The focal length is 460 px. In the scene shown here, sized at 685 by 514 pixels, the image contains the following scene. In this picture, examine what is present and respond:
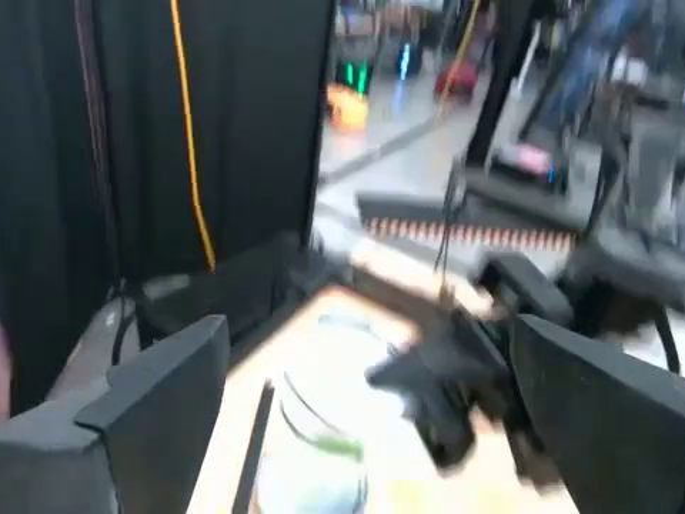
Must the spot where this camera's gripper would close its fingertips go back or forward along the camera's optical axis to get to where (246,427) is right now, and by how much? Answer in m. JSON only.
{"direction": "forward", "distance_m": 0.474}

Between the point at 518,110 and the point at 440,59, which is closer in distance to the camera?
the point at 518,110

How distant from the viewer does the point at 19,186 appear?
1.197m

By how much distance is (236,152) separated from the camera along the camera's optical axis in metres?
1.894

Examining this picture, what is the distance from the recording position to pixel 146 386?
0.070 m

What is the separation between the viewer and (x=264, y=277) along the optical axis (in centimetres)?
134.5

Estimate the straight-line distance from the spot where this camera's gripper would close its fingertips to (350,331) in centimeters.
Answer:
64.3

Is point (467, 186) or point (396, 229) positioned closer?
point (467, 186)

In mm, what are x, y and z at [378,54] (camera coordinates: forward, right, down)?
(5660, 438, -2459)

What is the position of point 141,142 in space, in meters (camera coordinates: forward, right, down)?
(1.771, -0.784, -0.449)

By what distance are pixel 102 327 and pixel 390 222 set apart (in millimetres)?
2089

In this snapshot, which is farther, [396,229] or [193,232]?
[396,229]

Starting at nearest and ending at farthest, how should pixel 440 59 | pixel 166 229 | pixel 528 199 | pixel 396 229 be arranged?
pixel 528 199 < pixel 166 229 < pixel 396 229 < pixel 440 59

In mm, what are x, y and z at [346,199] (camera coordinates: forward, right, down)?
(3488, 23, -434)

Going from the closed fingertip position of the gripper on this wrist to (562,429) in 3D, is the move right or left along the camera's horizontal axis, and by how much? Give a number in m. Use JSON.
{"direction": "right", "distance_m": 0.036}

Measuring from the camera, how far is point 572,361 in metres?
0.084

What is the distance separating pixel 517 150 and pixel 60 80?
1.354 m

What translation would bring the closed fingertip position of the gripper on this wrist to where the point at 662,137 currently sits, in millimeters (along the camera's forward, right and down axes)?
(342, 300, -134)

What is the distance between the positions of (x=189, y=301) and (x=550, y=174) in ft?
3.165

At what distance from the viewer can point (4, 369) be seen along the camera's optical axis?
3.909 feet

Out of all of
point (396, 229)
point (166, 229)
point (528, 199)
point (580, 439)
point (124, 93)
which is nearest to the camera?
point (580, 439)

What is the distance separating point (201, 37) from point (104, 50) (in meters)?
0.336

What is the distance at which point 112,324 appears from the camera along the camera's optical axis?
1751 millimetres

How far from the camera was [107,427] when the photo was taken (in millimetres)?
59

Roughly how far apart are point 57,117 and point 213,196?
2.236 ft

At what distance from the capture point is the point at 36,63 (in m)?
1.235

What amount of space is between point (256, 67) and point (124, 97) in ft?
1.636
